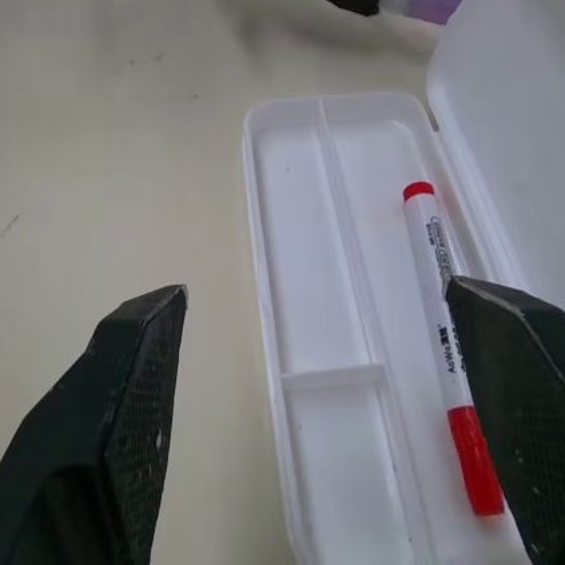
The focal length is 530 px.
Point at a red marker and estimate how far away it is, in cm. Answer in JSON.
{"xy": [429, 241], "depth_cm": 20.3}
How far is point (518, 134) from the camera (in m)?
0.184
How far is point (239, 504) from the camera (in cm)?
16.3
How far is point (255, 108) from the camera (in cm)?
25.1
